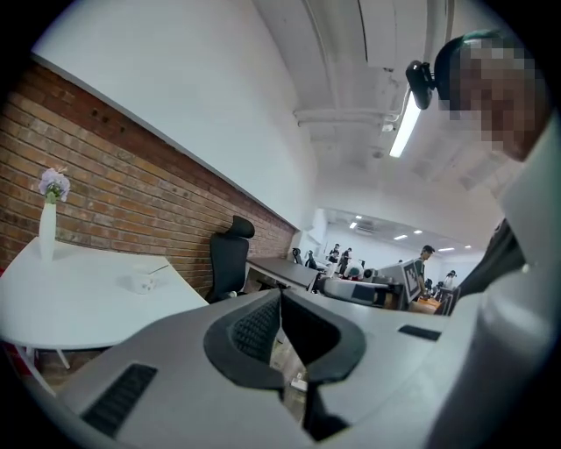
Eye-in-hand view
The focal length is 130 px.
For point 389,209 versus point 253,158, the deeper object is point 389,209.
For point 373,181 versus point 294,211, the deeper object is point 373,181.
Judging by eye, point 338,187 is 3.06 m from the camera.
The scene depth at point 360,199 is 2.82 m.
